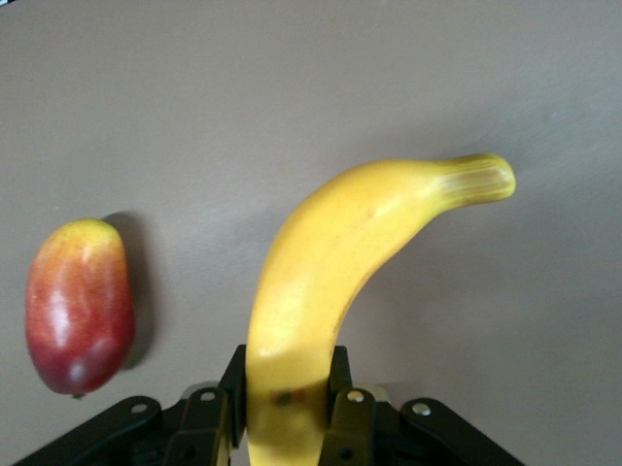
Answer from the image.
Q1. Of the red-and-yellow mango or the yellow banana, which one would someone be wrong to call the one on the right in this photo?
A1. the red-and-yellow mango

Q2. Which of the yellow banana or the red-and-yellow mango does not have the other one to its right, from the camera's view?
A2. the yellow banana

Q3. Towing the red-and-yellow mango and the yellow banana away from the lens together, is the yellow banana the trailing one?
A3. yes

Q4. If this scene were split into depth-ordered layers for compositing, would the layer for the yellow banana sit below the layer for the red-and-yellow mango?
A4. no

